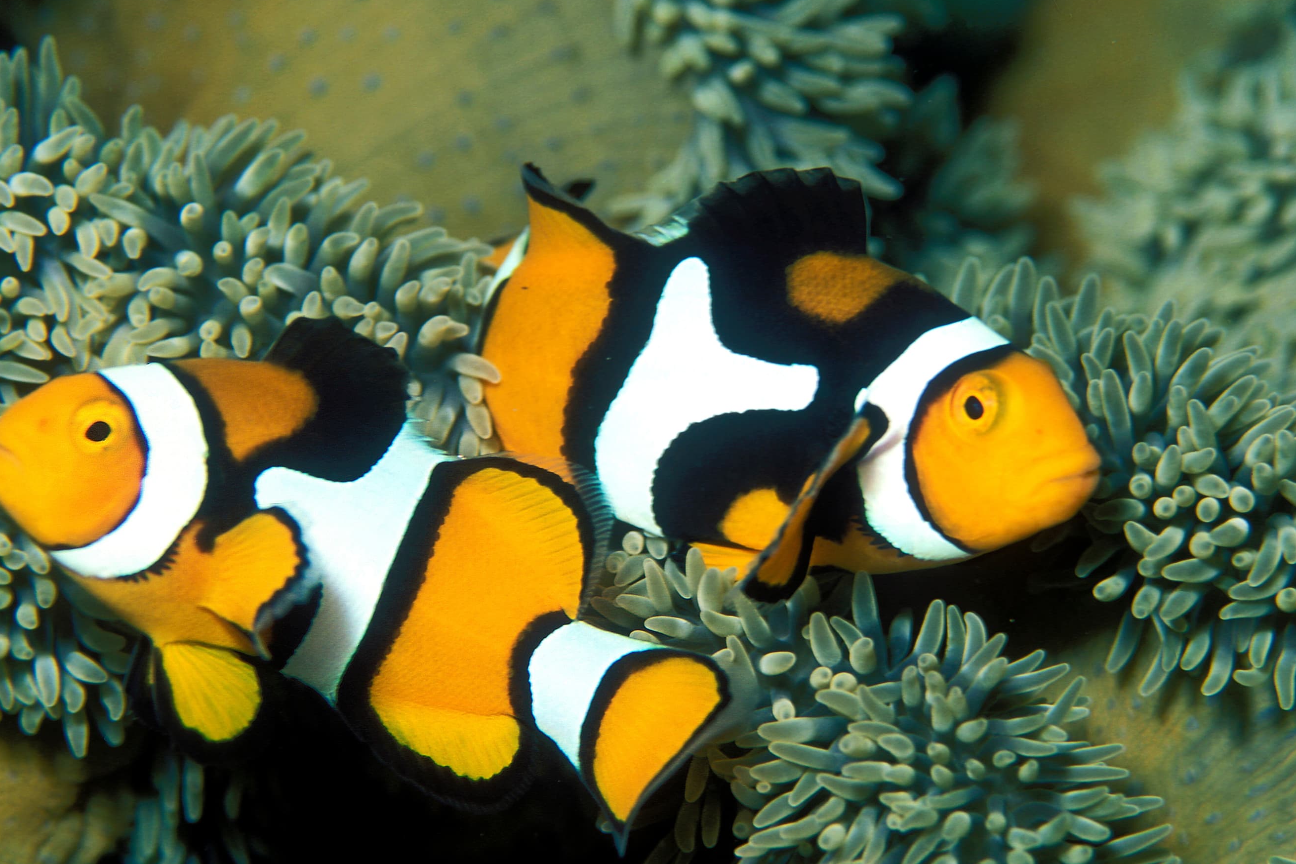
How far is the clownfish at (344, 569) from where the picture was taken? approx. 160 millimetres
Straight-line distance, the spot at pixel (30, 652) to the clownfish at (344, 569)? approx. 40 millimetres
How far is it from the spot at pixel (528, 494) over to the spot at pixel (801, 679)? approx. 33 millimetres
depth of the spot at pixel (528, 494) approx. 164 millimetres
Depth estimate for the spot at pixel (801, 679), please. approx. 163 millimetres
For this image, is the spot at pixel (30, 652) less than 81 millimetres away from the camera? no
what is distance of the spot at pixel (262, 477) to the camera approx. 159 millimetres
